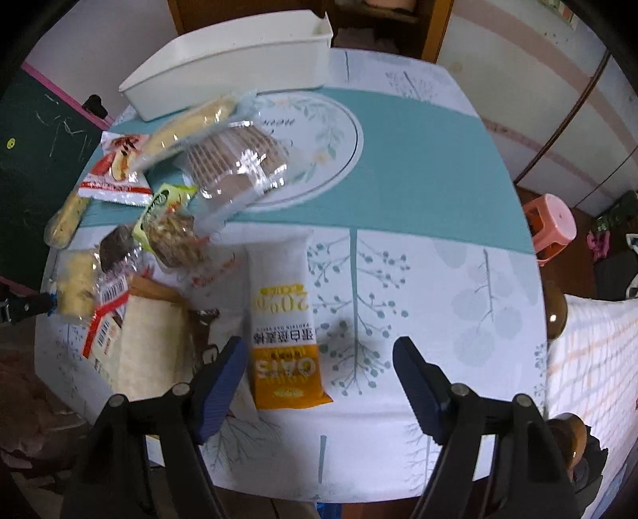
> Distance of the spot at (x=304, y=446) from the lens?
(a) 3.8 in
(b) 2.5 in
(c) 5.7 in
c
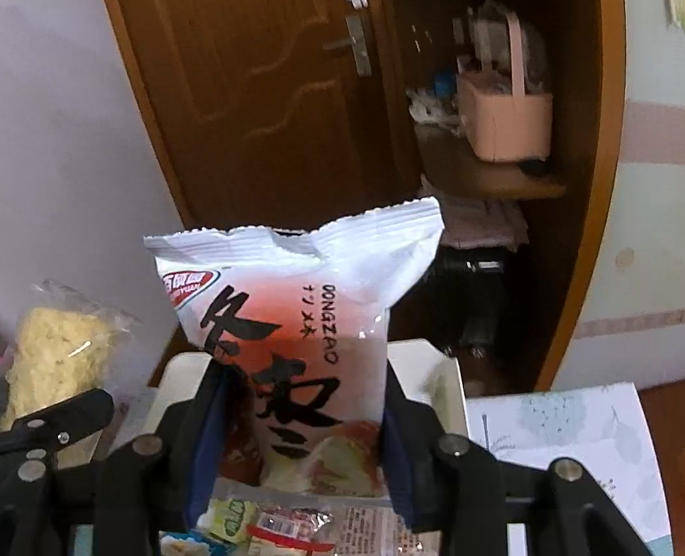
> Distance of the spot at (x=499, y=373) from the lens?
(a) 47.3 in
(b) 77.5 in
a
